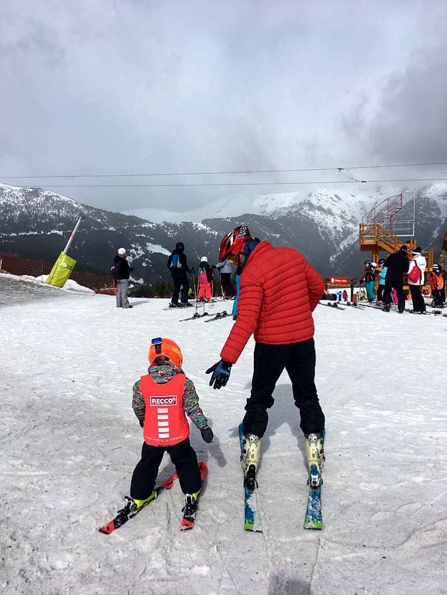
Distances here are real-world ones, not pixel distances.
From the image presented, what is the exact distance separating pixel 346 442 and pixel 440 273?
579 inches

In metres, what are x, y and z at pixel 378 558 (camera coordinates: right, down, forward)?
(0.95, 1.61, 2.34)

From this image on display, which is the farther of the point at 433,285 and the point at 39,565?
the point at 433,285

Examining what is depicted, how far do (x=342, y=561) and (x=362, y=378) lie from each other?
4.19 metres

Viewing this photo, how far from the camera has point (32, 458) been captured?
3.58m

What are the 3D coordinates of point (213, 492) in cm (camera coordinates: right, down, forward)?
(-8, 159, 311)

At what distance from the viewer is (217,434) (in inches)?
167

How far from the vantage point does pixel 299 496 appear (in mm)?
3020

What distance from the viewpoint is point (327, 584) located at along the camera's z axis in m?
2.14

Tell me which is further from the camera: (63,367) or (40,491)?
(63,367)

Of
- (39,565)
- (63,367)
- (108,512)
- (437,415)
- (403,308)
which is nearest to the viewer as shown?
(39,565)

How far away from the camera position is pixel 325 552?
239 cm

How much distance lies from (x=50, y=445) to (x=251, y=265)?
2.77 m

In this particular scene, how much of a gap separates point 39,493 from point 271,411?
2.77 meters

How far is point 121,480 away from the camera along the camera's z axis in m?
3.26

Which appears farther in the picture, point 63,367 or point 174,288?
point 174,288

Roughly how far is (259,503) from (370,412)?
2.37 m

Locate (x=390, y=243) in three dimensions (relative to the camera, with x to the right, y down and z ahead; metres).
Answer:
(12.71, -4.14, 28.98)

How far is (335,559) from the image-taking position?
2.34m

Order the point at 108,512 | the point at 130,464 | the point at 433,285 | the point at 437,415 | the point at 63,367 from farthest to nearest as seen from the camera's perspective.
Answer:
1. the point at 433,285
2. the point at 63,367
3. the point at 437,415
4. the point at 130,464
5. the point at 108,512

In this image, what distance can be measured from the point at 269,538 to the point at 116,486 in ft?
4.41

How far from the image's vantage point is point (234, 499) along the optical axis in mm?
3012

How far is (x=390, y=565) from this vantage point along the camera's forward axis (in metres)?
2.28
